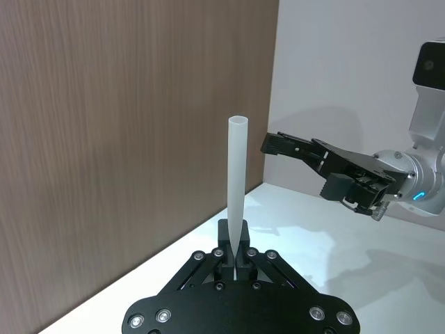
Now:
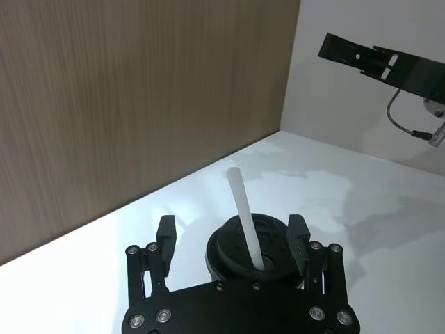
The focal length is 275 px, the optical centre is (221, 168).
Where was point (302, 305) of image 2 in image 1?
on the gripper
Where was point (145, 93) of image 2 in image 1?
[126, 174]
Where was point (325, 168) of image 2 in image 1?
[309, 224]
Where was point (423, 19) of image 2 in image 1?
[383, 83]
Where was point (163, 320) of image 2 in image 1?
on the gripper
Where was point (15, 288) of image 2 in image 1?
out of view
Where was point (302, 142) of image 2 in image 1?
[285, 194]
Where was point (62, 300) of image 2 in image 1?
out of view
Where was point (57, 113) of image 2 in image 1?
[37, 210]
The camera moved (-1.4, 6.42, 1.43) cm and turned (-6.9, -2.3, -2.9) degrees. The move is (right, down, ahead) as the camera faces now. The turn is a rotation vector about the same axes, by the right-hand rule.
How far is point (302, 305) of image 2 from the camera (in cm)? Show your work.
Match in image 1: it moves with the camera, so can't triangulate
Depth by eye ≈ 12.4 cm
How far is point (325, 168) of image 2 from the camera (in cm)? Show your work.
Match in image 1: (309, 224)
Lens distortion: small
Without the rotation = (309, 224) rotated by (6.9, 2.3, 2.9) degrees = (318, 195)
Parallax in y = 195 − 168 = 27 px
Pixels from centre = 195 − 168 = 27 px
Depth = (focal length × move down − pixels from centre × move ahead) ÷ parallax = (275 × 6.42 − 27 × 1.43) ÷ 27 = (1765.5 − 38.61) ÷ 27 = 1726.89 ÷ 27 = 64.0 cm
